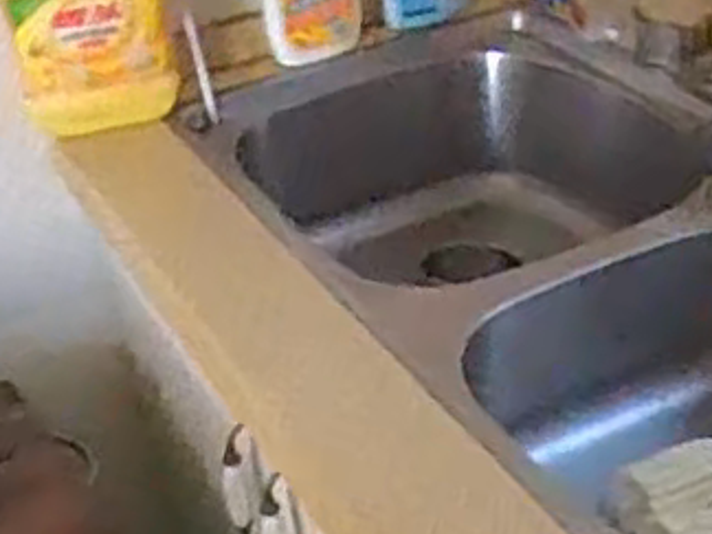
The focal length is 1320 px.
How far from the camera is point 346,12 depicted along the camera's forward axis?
1.32 m

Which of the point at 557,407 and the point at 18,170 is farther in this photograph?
the point at 18,170

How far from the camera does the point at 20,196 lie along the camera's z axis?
4.229ft

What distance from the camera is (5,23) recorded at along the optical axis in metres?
1.21

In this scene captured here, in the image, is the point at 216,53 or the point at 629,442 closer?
the point at 629,442

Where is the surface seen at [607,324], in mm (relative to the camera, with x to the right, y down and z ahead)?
(190, 43, 1003)

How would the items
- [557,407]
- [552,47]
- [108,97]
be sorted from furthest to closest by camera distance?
[552,47] > [108,97] > [557,407]

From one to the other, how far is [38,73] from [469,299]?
1.511ft

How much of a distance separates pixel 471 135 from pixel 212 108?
26.2cm

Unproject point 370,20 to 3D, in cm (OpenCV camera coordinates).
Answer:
(1.5, -25.4, 135.1)

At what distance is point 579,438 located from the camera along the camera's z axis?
39.77 inches

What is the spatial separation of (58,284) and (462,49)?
0.49m

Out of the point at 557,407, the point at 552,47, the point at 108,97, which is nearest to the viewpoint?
the point at 557,407

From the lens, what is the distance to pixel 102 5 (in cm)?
116.9

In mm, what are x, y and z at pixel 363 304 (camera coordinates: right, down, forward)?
(6, 28, 995)

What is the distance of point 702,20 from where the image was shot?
1206mm

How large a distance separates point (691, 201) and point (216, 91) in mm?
468

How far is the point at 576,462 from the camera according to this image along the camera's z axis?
1.00 m

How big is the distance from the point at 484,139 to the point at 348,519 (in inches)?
23.64

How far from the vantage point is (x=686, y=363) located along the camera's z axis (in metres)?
1.03

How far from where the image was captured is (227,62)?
1.31 metres

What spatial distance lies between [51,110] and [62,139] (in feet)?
0.10
